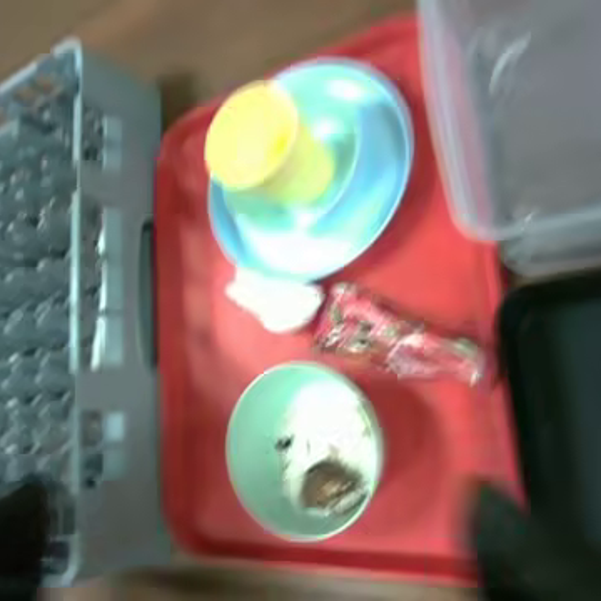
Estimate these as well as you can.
L/R offset to the mint green bowl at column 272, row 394 from the tips?
Right by 0.4 inches
Quick sanity check: is the light blue plate at column 303, row 247 closer than 7 inches to the end effector tips?
No
Do we move right or left to line up with the red snack wrapper?
Right
The mint green bowl — how far ahead of the fingertips along the approach axis?
~10.9 inches
